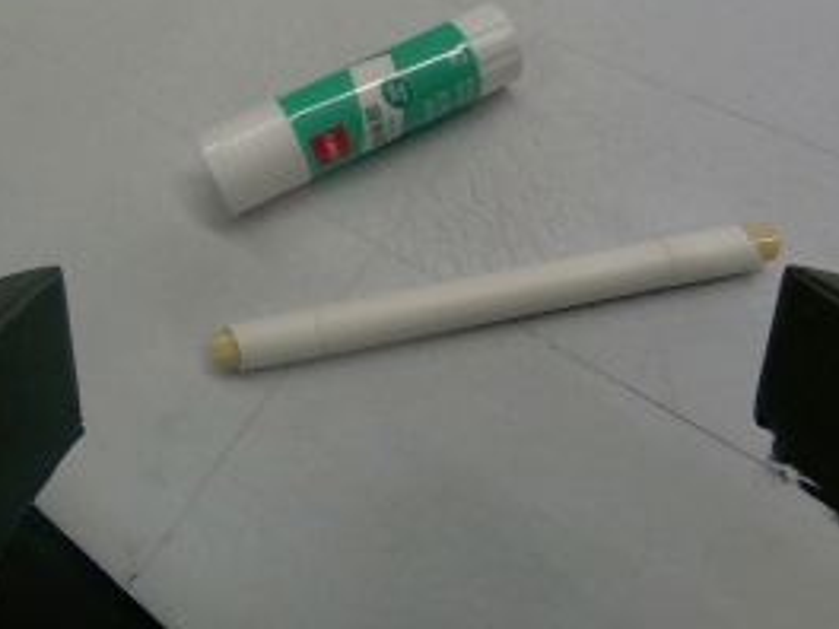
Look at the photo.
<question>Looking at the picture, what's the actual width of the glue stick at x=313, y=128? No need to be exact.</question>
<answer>Roughly 1 inch</answer>
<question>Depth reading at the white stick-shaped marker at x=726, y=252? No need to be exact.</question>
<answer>Roughly 7 inches</answer>
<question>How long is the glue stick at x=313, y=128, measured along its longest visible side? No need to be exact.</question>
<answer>Roughly 4 inches</answer>
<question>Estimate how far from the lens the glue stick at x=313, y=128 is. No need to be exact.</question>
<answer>Roughly 8 inches</answer>
